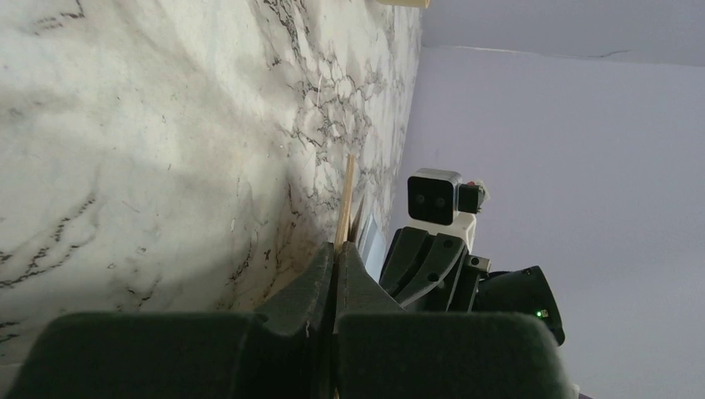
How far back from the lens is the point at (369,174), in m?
0.408
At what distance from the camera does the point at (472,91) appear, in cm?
81.1
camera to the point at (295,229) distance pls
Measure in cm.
19.8
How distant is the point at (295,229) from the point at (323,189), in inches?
1.9
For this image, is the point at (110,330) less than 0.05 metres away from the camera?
yes
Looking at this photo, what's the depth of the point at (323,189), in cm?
23.8
